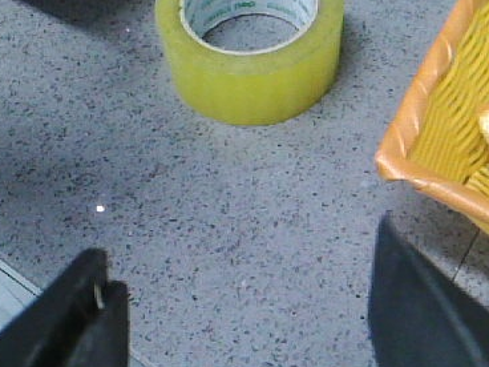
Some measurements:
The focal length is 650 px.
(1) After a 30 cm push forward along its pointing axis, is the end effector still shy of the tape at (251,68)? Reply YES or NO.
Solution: NO
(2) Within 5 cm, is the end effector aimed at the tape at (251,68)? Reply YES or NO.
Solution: YES
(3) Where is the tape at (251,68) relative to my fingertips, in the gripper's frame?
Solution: right: 0.7 cm, down: 3.2 cm, forward: 24.4 cm
